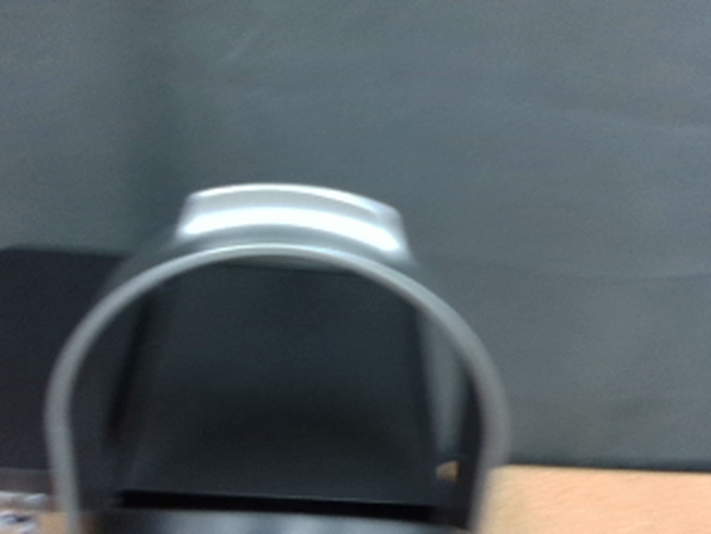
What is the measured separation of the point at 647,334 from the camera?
58.9 cm

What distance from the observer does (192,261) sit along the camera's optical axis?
6.86 inches

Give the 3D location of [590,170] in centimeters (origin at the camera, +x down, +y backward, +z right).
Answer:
(-6.7, -50.1, 16.2)

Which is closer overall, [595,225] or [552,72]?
[552,72]

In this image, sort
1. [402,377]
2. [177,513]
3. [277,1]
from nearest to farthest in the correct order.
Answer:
[177,513]
[402,377]
[277,1]

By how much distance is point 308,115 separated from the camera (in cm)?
45.7

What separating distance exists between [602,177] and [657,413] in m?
0.256

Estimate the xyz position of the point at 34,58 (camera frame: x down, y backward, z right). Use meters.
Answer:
(-0.122, -0.434, -0.187)

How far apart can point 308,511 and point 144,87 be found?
0.960ft

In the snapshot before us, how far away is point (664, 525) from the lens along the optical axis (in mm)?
607

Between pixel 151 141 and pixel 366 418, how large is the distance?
26.2 cm

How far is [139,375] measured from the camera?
0.952 ft

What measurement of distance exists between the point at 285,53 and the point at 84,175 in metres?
0.155

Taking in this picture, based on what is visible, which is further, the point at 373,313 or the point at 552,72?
the point at 552,72

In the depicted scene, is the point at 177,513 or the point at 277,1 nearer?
the point at 177,513

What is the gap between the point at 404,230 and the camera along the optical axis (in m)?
0.520

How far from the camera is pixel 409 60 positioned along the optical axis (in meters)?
0.450

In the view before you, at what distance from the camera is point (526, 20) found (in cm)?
44.6

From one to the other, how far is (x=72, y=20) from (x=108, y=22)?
0.065ft

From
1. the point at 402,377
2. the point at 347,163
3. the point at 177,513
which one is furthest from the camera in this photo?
the point at 347,163

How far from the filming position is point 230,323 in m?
0.316

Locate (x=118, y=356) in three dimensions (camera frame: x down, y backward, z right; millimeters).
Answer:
(36, -295, -94)

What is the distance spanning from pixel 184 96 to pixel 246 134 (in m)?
0.043
